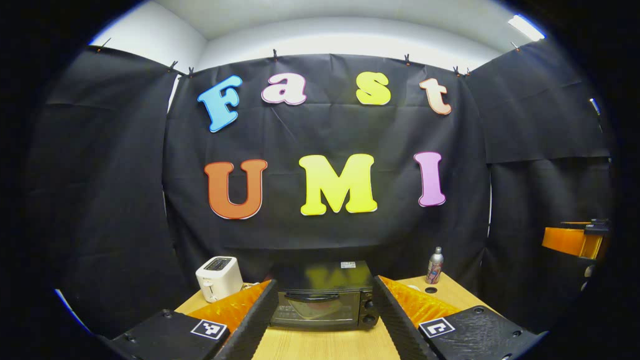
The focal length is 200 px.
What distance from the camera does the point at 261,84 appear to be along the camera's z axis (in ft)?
2.776

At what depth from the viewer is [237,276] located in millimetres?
639

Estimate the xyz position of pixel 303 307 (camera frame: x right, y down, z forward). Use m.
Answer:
(-0.045, 0.359, 0.399)

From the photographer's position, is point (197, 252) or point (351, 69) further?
point (351, 69)

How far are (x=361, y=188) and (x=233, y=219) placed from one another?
0.562m

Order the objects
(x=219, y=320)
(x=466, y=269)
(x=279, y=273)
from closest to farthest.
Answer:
(x=219, y=320)
(x=279, y=273)
(x=466, y=269)

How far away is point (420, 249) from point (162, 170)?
1.277 meters

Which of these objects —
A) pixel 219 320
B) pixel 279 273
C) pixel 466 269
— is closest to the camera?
pixel 219 320

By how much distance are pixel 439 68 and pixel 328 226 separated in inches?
48.43

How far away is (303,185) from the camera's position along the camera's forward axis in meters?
0.799

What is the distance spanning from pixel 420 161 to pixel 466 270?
2.367ft

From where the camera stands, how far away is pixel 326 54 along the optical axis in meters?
0.871

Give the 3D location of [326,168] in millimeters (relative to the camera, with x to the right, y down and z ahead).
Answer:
(26, -55, 808)

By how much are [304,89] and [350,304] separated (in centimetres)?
95.8

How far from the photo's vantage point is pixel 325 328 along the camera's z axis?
391 millimetres

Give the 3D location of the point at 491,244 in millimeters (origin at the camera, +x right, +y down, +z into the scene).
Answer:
(896, 350, 688)

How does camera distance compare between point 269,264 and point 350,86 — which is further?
point 350,86

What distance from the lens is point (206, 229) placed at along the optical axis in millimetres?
756

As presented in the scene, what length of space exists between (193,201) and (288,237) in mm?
469

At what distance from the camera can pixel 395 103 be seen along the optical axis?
858mm

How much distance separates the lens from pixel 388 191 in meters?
0.804

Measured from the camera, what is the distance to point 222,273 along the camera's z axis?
524 millimetres

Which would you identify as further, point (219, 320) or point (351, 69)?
point (351, 69)
